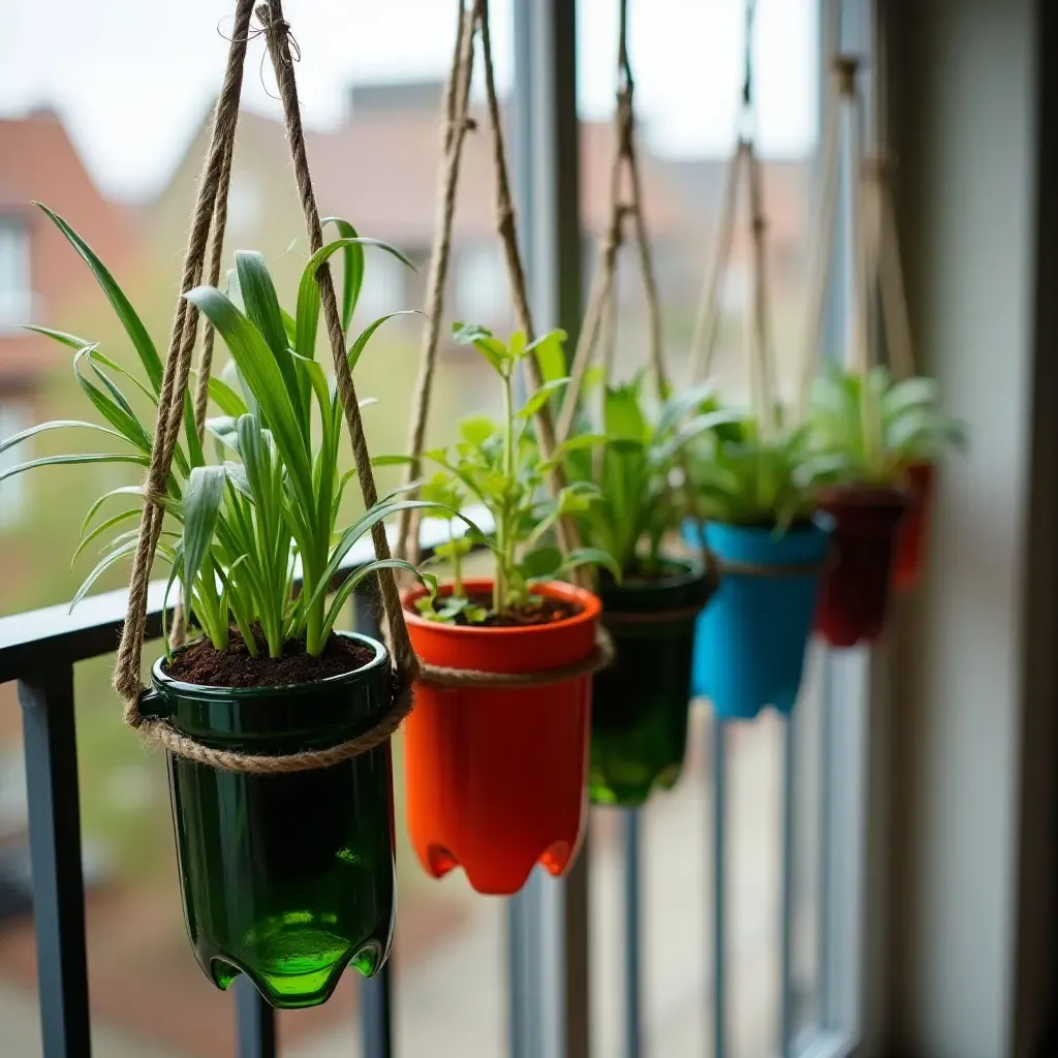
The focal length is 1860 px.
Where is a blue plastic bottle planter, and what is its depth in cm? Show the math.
Pixel: (756, 618)
Edge pixels: (736, 717), (776, 537)
Span in the image = √((776 - 736)² + (717 - 537)²) = 184 px
Physical span ≈ 13.2 cm
Distance from the camera = focal length × physical span / span in the image = 1860 × 13.2 / 184 = 133.4 cm
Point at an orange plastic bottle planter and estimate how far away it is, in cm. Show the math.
Pixel: (499, 747)
Edge pixels: (483, 891), (537, 586)
Span in the image = √((537 - 483)² + (891 - 586)²) = 310 px
Physical span ≈ 17.4 cm
Distance from the camera = focal length × physical span / span in the image = 1860 × 17.4 / 310 = 104.4 cm
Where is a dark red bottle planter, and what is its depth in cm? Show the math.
Pixel: (861, 561)
Edge pixels: (847, 646), (871, 487)
Span in the image = √((871 - 847)² + (646 - 487)²) = 161 px
Physical span ≈ 13.1 cm
Distance from the camera = focal length × physical span / span in the image = 1860 × 13.1 / 161 = 151.3 cm
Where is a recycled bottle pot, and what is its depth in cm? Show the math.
Pixel: (283, 833)
Edge pixels: (271, 687), (297, 1004)
Span in the image = √((297 - 271)² + (1004 - 687)²) = 318 px
Physical span ≈ 15.7 cm
Distance from the camera = focal length × physical span / span in the image = 1860 × 15.7 / 318 = 91.8 cm
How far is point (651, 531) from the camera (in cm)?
123.0
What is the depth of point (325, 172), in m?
1.27
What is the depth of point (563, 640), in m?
1.04
